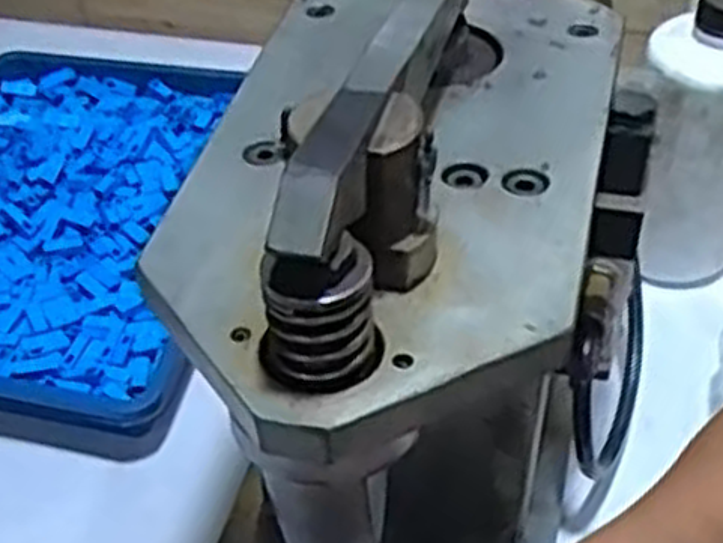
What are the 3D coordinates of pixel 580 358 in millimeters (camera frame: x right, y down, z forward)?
(95, 40, 480)

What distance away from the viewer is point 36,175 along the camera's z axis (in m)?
0.694

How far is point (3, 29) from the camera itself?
0.881 metres

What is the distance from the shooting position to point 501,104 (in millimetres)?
399

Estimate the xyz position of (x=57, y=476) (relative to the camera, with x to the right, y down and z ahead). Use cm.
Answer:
(-15.9, 10.7, 53.7)

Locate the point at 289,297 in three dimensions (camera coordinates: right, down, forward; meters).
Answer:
(-0.019, 0.007, 0.277)

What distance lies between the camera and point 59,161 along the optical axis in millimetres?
701

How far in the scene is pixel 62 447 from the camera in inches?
21.68

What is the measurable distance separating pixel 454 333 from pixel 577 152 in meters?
0.098

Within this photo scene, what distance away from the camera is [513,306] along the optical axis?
12.39 inches

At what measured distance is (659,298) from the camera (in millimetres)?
641

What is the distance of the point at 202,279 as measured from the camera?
1.070 feet

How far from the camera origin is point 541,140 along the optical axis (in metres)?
0.379
